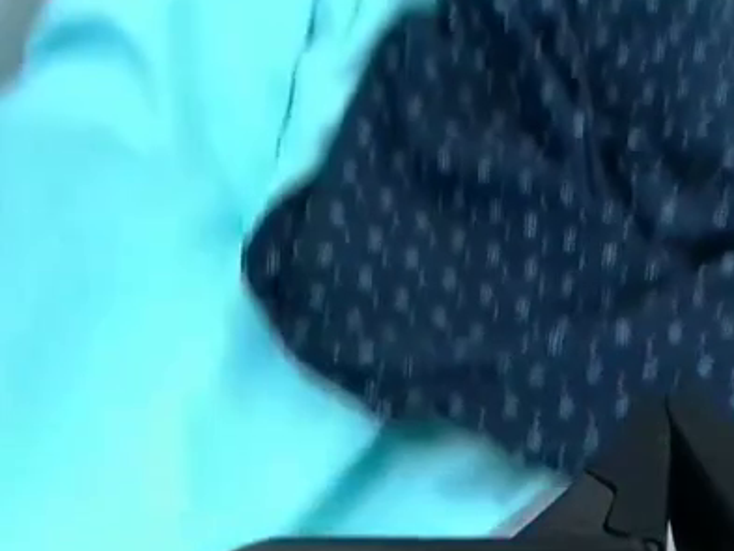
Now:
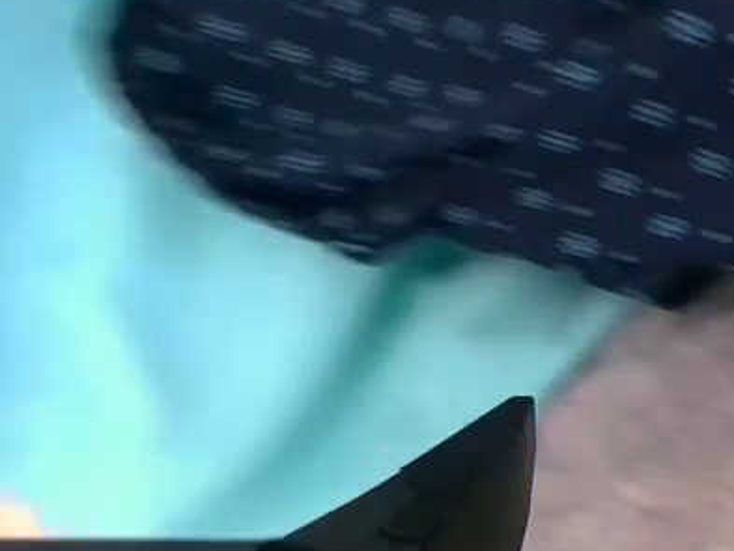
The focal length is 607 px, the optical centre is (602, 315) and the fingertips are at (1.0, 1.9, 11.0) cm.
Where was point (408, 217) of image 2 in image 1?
[418, 400]
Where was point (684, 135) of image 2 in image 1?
[613, 388]
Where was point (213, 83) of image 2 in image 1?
[312, 292]
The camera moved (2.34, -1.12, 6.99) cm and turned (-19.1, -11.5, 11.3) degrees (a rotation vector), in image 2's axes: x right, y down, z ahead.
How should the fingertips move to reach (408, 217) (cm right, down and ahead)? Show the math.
In image 1: (418, 400)
Lens distortion: small
Without the rotation = (418, 400) rotated by (19.1, 11.5, -11.3) degrees = (545, 219)
Shift in x = 545 − 408 = 137 px
Pixels from centre = 545 − 602 = -57 px
Depth = (focal length × move right − pixels from centre × move ahead) / shift = (607 × 2.34 − (-57) × 6.99) / 137 = (1420.38 − (-398.43)) / 137 = 1818.81 / 137 = 13.3 cm
Right of the camera = (x − centre x) × depth / focal length = (408 − 602) × 13.3 / 607 = -4.3 cm
Down from the camera = (y − centre y) × depth / focal length = (217 − 315) × 13.3 / 607 = -2.1 cm
From the fingertips = (right, down, depth) − fingertips = (-4.3, -2.1, 13.3) − (1.0, 1.9, 11.0) = (-5.3, -4.0, 2.3) cm
Between the fingers? no
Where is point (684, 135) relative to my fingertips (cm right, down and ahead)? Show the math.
In image 1: (613, 388)
Lens distortion: small
Without the rotation = (613, 388) rotated by (19.1, 11.5, -11.3) degrees = (733, 167)
Shift in x = 733 − 684 = 49 px
Pixels from centre = 733 − 602 = 131 px
Depth = (focal length × move right − pixels from centre × move ahead) / shift = (607 × 2.34 − 131 × 6.99) / 49 = (1420.38 − 915.69) / 49 = 504.69 / 49 = 10.3 cm
Right of the camera = (x − centre x) × depth / focal length = (684 − 602) × 10.3 / 607 = 1.4 cm
Down from the camera = (y − centre y) × depth / focal length = (135 − 315) × 10.3 / 607 = -3.1 cm
From the fingertips = (right, down, depth) − fingertips = (1.4, -3.1, 10.3) − (1.0, 1.9, 11.0) = (0.4, -5.0, -0.7) cm
Between the fingers? no
